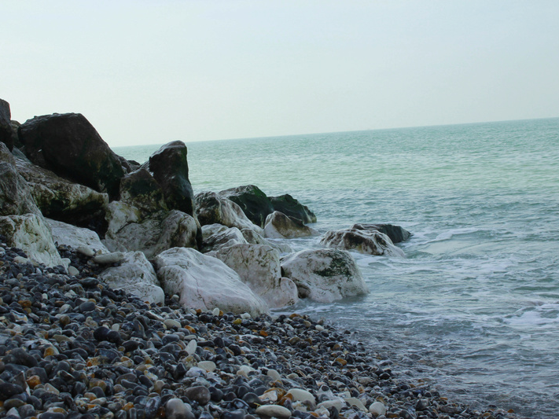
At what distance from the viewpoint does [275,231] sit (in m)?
13.3

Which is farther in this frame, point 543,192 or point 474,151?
point 474,151

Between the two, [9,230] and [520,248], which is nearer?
[9,230]

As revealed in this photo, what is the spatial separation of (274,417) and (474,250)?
8822mm

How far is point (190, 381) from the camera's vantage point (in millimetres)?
3293

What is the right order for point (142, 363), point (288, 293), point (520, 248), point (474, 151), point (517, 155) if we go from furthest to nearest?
point (474, 151) → point (517, 155) → point (520, 248) → point (288, 293) → point (142, 363)

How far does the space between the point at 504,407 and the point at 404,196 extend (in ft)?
50.1

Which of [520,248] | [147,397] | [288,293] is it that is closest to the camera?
[147,397]

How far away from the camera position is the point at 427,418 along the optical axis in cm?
412

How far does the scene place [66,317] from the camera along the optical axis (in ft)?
12.7

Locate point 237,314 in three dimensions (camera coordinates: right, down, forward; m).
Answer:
(-0.49, 1.23, 6.09)

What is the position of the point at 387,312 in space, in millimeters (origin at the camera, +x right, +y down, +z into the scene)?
(1451, 1378, 6998)

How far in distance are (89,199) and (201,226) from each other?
2838mm

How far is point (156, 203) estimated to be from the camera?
910 centimetres

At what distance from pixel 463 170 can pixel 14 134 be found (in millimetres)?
21952

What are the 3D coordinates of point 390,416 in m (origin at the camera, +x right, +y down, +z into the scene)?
(0.85, 1.58, 4.00)

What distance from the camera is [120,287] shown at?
5.79 meters

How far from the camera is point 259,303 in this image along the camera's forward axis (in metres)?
6.52

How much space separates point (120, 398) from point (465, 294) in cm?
607

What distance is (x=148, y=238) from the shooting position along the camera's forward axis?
28.8 ft

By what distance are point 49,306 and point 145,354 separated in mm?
1051

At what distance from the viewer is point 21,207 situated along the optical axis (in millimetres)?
6156

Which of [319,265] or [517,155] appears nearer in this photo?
[319,265]
